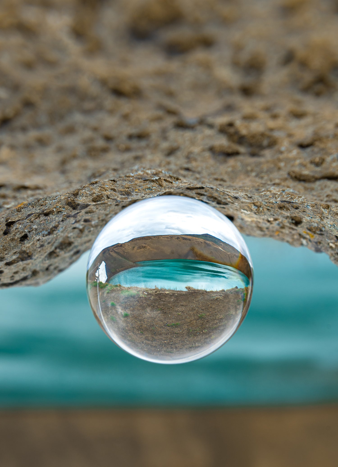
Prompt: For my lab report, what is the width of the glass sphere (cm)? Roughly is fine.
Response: 8 centimetres.

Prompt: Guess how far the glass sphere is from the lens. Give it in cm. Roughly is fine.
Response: 16 centimetres.

